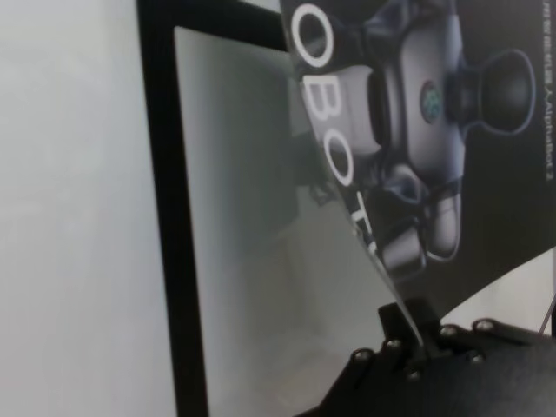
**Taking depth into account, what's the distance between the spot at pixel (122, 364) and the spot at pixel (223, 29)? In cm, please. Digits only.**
12.1

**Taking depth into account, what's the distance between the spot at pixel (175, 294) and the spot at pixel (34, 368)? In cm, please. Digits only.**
5.0

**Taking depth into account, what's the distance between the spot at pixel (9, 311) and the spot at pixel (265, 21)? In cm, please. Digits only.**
14.4

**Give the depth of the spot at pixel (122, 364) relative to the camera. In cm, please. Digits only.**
16.0

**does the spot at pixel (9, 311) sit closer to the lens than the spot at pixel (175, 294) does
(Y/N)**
Y

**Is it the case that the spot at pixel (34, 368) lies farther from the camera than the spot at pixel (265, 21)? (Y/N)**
N

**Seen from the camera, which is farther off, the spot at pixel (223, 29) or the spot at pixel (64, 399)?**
spot at pixel (223, 29)

